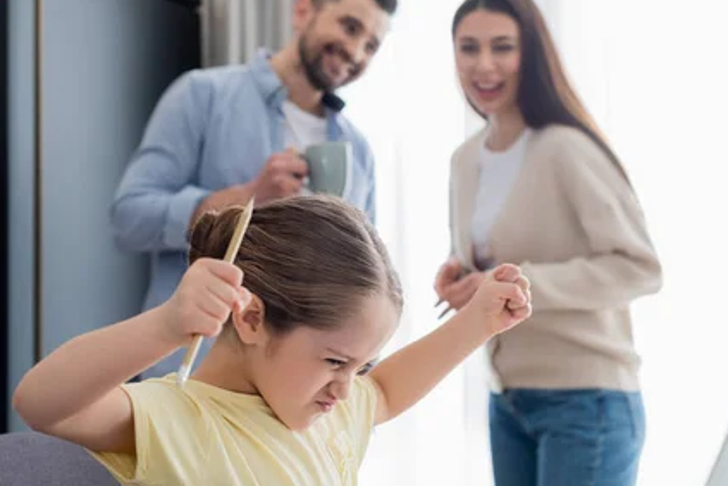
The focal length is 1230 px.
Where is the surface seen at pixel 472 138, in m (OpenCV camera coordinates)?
(0.21, -0.20, 2.43)

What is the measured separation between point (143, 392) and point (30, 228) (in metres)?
1.55

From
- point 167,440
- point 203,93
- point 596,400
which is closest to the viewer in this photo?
point 167,440

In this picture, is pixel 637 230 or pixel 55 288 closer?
pixel 637 230

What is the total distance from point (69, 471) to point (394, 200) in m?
1.87

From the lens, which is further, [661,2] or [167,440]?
[661,2]

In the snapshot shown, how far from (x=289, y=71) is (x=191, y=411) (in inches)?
61.4

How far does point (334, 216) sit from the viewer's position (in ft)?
4.13

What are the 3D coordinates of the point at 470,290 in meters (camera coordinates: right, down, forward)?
(0.18, 0.08, 2.08)

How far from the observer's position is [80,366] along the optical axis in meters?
0.96

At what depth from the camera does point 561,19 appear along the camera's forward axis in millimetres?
2846

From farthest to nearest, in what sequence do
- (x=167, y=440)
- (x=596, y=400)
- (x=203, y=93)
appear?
(x=203, y=93) → (x=596, y=400) → (x=167, y=440)

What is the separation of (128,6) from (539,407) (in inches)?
57.1

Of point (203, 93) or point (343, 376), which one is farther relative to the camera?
point (203, 93)

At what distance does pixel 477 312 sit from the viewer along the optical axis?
54.5 inches

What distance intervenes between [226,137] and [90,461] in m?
1.45

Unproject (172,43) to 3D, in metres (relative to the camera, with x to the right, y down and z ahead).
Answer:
(-0.48, -0.50, 3.09)

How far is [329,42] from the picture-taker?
8.35ft

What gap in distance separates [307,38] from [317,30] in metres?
0.03

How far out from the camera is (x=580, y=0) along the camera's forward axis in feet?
9.31

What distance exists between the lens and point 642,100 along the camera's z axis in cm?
275

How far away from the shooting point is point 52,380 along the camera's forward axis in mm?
969

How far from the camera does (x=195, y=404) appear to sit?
1183 millimetres
